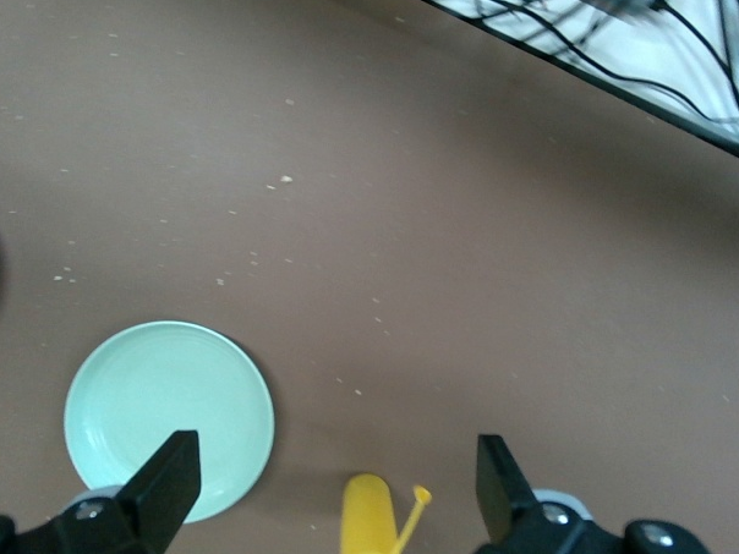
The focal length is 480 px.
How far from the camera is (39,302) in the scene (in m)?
0.474

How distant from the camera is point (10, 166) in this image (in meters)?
0.468

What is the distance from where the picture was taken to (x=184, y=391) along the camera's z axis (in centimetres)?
47.6

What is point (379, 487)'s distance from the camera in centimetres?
46.4

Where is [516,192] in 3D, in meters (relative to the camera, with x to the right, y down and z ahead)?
(0.152, -0.087, 0.487)

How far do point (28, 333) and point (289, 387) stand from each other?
26.6 cm

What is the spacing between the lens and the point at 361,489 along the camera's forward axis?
459mm

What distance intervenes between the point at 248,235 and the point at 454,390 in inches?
10.39

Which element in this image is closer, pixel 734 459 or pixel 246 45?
pixel 246 45

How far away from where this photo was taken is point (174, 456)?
13.2 cm

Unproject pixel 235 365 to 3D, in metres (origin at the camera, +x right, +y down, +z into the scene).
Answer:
(-0.134, 0.088, 0.474)

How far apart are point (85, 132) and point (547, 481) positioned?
59.4 centimetres

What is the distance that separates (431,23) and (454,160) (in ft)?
0.466

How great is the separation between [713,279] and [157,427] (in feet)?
1.970

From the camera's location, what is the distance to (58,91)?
18.41 inches

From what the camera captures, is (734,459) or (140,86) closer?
(140,86)

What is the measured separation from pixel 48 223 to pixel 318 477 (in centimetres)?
37.5

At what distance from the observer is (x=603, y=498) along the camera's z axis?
50.0 centimetres

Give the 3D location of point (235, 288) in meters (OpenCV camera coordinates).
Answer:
(-0.135, 0.011, 0.480)

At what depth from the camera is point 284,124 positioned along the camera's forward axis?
476 millimetres
